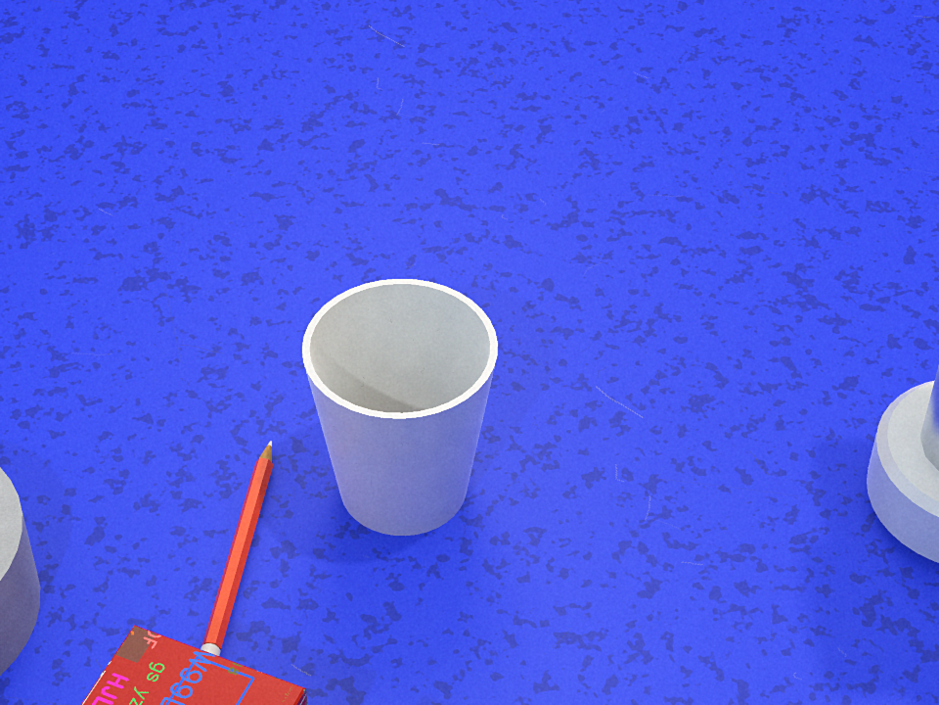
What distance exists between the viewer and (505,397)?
0.885 m

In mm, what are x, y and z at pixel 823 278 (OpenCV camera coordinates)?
(172, -36, 942)

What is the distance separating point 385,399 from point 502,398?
6.4cm

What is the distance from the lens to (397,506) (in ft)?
2.655

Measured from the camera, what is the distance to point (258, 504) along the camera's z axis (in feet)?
2.729

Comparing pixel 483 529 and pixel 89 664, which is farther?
pixel 483 529

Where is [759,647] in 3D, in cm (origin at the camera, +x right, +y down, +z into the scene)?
(11.8, 12.0, 78.9)

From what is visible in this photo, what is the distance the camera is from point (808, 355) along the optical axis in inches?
35.62

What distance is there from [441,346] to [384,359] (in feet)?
0.088

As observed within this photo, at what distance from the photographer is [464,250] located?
95.4cm

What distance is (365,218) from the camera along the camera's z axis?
38.15 inches

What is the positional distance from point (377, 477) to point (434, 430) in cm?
4.0

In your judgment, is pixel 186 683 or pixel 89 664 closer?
pixel 186 683

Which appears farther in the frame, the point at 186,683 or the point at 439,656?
the point at 439,656

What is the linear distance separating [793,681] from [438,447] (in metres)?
0.171

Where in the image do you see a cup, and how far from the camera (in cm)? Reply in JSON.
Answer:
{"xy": [401, 372], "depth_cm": 83.9}

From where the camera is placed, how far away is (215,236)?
0.959m

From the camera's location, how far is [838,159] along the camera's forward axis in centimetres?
100.4
